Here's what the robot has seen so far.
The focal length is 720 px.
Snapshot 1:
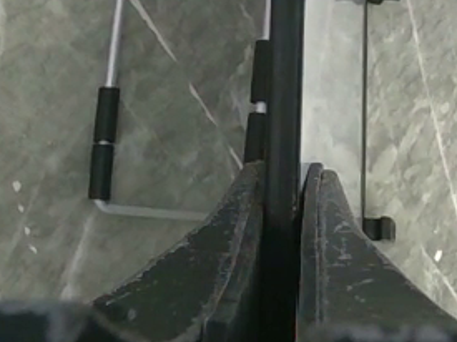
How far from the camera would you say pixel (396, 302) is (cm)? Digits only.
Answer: 8
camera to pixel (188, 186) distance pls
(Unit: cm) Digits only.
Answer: 38
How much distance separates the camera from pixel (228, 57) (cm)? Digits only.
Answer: 40
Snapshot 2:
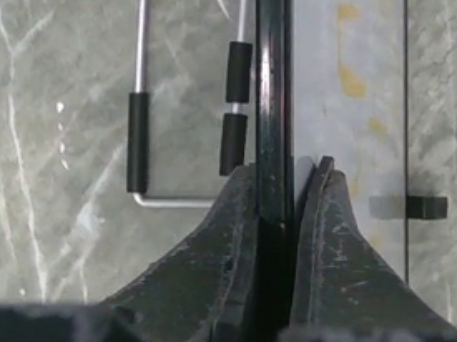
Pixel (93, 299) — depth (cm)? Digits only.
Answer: 39
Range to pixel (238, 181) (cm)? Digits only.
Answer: 13
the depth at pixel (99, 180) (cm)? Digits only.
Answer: 39
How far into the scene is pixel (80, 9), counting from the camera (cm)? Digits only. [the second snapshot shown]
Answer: 38
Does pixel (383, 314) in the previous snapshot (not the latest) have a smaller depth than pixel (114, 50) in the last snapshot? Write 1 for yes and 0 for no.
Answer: 1
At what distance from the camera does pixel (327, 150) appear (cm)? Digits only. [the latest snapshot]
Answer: 14
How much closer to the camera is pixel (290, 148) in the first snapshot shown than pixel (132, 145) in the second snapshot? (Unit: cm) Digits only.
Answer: 27
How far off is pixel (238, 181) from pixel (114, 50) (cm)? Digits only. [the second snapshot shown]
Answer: 28
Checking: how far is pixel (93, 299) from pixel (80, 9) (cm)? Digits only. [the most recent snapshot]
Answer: 15
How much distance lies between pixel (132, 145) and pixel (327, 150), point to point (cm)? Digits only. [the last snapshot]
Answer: 26
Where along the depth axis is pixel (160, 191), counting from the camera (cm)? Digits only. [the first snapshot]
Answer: 37
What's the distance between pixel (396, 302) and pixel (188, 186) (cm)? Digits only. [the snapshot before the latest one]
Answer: 30
